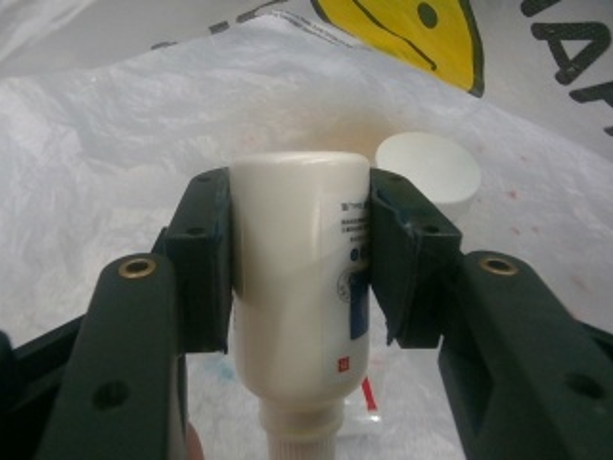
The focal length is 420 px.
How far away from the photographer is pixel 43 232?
0.176m

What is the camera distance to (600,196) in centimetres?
24.0

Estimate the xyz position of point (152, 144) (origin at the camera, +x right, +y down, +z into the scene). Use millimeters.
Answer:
(-84, -46, 219)

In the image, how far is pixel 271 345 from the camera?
0.293ft

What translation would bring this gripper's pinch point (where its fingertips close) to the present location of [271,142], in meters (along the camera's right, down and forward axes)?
(-0.017, -0.045, 0.127)

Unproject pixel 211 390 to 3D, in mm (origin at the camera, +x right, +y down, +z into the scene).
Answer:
(-34, 57, 146)

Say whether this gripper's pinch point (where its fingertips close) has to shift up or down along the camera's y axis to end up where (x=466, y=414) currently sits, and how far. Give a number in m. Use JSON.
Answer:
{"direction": "down", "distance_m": 0.034}

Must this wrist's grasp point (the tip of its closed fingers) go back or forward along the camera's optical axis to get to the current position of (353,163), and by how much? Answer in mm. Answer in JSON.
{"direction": "back", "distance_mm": 20}

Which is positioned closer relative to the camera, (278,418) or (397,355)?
(278,418)

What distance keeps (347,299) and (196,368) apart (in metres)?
0.087

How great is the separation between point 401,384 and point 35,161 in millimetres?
201

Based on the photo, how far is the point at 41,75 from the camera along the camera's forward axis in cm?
24.4

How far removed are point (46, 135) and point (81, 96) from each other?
36 mm

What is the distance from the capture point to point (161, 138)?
0.223 metres

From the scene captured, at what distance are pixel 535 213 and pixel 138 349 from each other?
0.225 m

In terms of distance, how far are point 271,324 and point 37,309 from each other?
11.9 centimetres

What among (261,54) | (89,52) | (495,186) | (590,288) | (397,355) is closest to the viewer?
(397,355)

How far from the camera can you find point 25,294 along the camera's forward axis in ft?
0.517

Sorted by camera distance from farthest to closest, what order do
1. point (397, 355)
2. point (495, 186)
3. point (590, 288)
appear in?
point (495, 186) → point (590, 288) → point (397, 355)

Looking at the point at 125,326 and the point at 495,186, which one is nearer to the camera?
the point at 125,326

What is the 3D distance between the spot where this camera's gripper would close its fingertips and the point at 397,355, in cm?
8.7

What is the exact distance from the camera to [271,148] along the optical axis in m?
0.232

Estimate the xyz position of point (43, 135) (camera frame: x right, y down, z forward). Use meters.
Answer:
(-0.142, -0.051, 0.213)

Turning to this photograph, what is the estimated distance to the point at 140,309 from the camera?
59 mm

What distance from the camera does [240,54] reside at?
0.288 meters

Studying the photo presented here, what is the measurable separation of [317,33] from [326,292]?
0.288 meters
